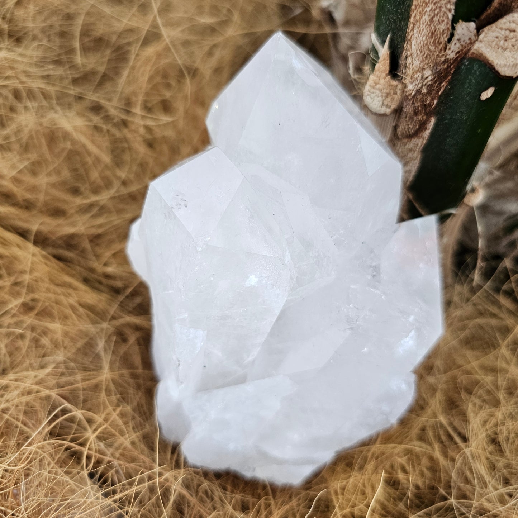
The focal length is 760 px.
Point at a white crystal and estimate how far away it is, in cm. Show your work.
Position in the image: (283, 276)
Edge pixels: (277, 481), (293, 43)
Size in the image = sqrt((293 - 277)^2 + (481 - 43)^2) = 438 px
Real size ≈ 9.0 cm
Depth = focal length * real size / size in the image = 760 * 9.0 / 438 = 15.6 cm
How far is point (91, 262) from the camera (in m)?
0.192
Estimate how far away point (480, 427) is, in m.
0.163
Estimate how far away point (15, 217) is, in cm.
18.7
